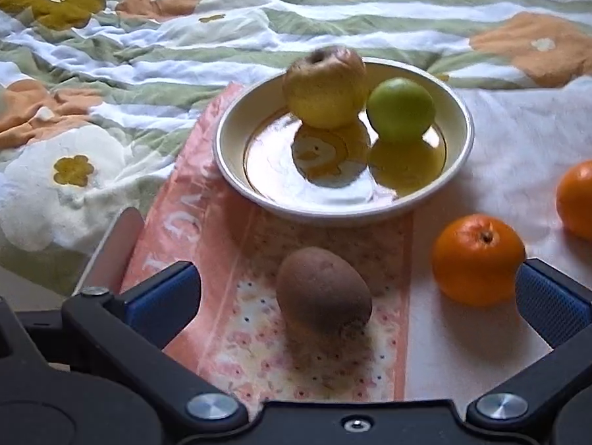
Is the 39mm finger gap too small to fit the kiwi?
Yep.
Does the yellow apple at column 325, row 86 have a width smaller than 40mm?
Nope.
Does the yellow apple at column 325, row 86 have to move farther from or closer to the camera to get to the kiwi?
Closer.
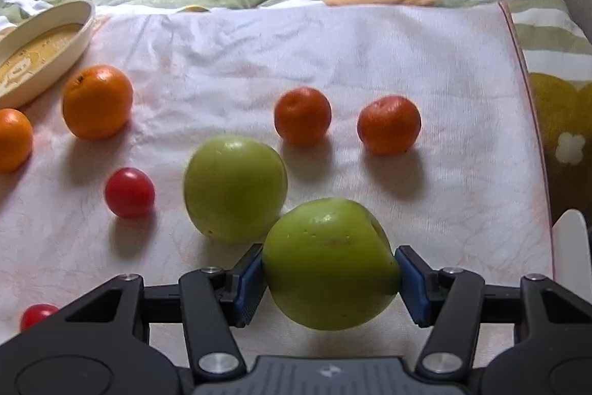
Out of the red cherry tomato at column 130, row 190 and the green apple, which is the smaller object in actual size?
The red cherry tomato.
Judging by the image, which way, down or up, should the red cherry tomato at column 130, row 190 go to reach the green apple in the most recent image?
Down.
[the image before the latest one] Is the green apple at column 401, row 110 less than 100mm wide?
Yep.
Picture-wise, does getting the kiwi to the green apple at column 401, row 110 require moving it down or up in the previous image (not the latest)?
Up.
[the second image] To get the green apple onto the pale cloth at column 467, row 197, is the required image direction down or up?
Up.
